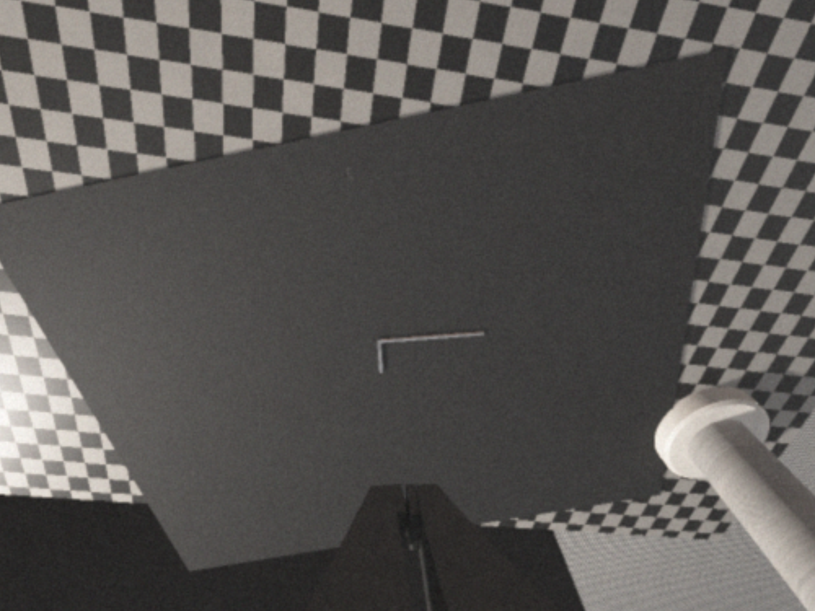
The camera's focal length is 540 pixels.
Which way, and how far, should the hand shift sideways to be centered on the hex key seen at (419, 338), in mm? right by 33 mm
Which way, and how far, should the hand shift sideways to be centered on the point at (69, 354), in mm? left by 238 mm
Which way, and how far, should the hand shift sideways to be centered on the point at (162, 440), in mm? left by 186 mm
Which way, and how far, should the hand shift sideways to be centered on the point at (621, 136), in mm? right by 157 mm
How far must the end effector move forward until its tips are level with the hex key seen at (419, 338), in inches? ~11.0 in
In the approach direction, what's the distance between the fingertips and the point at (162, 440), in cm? ~30.8 cm
